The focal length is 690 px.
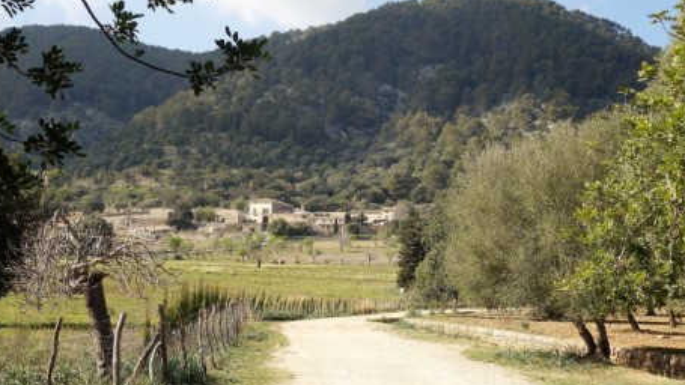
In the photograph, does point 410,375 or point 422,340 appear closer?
point 410,375

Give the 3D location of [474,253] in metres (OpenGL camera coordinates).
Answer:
(4.73, -2.18, -24.49)

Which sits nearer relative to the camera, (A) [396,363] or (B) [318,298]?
(A) [396,363]

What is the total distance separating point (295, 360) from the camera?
22.7 metres

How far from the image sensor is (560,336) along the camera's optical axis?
27.5 meters

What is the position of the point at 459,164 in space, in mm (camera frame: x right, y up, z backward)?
(6728, 1586, -39327)

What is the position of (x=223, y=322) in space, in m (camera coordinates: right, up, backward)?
(-4.37, -4.80, -25.43)

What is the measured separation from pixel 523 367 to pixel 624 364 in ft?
10.7

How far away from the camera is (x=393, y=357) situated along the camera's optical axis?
23728mm

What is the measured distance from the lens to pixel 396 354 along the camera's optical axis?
24754 mm

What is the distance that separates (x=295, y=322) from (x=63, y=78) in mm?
39192

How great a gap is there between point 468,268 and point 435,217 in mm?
26482

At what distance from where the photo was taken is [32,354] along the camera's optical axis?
16205 mm

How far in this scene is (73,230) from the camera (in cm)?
1490

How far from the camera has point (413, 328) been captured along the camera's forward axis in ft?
122

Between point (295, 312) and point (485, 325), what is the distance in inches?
734

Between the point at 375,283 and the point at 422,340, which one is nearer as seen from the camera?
the point at 422,340

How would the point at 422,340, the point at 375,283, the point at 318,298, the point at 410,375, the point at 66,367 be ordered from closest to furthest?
the point at 66,367 < the point at 410,375 < the point at 422,340 < the point at 318,298 < the point at 375,283

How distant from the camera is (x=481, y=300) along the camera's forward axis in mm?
24605

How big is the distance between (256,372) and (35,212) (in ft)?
53.9

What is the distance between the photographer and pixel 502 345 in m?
28.1

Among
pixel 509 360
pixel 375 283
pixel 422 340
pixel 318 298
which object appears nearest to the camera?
pixel 509 360

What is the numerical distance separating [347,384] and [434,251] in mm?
30271
